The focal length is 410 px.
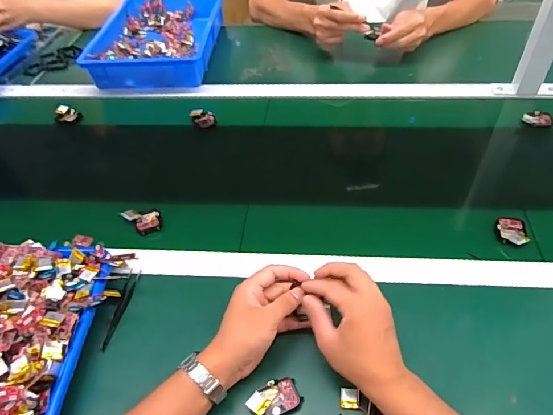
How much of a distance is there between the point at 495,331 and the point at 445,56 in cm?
84.3

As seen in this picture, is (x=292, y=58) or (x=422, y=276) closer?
(x=422, y=276)

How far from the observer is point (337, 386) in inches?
16.78

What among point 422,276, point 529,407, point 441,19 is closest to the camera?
point 529,407

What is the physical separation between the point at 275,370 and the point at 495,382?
0.24 meters

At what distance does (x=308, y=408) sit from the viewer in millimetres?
413

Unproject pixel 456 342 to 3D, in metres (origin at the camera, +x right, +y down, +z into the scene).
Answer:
(0.208, 0.157, 0.447)

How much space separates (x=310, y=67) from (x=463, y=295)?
0.64 m

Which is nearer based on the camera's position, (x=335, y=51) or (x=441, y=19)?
(x=441, y=19)

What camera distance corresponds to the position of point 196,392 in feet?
1.25

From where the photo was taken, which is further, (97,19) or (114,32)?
(97,19)

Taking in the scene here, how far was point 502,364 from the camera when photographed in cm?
41.9

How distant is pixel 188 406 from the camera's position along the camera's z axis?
1.229 feet

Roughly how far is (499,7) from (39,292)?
2.72 metres

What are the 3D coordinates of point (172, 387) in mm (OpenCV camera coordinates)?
(-99, 175, 382)

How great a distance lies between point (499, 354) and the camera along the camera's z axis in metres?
0.43

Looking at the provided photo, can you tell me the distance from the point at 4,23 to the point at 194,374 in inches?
38.68

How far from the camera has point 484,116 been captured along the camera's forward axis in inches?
33.78

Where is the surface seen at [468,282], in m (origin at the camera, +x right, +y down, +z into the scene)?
(0.241, 0.096, 0.495)

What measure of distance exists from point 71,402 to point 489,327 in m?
0.48

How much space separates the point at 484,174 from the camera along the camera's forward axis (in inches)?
36.47

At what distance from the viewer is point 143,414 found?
366 millimetres

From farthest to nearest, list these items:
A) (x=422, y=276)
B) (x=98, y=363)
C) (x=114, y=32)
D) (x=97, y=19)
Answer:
(x=97, y=19) > (x=114, y=32) > (x=422, y=276) > (x=98, y=363)
